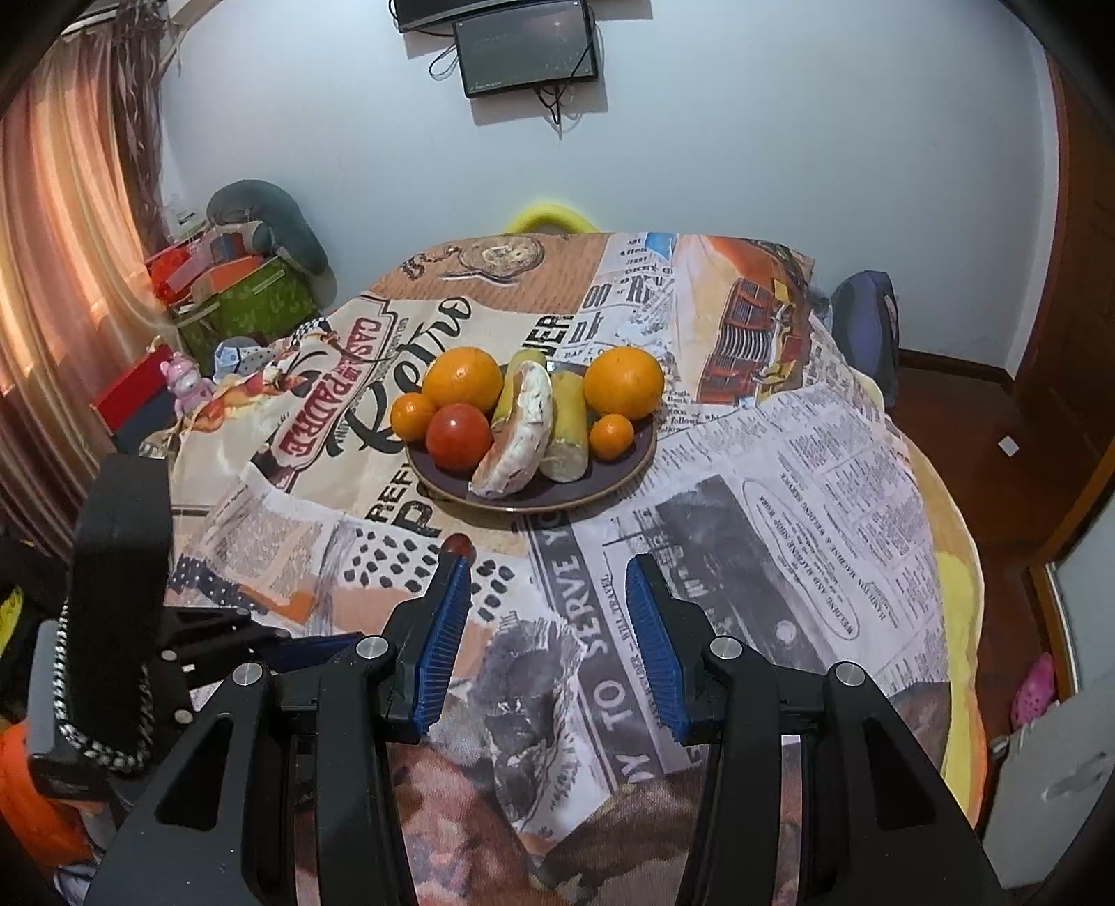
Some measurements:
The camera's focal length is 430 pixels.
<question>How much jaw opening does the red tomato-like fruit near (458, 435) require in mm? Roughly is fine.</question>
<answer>45 mm</answer>
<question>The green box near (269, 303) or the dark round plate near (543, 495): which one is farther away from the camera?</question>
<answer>the green box</answer>
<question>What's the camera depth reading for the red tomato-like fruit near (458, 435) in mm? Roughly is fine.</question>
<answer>290 mm</answer>
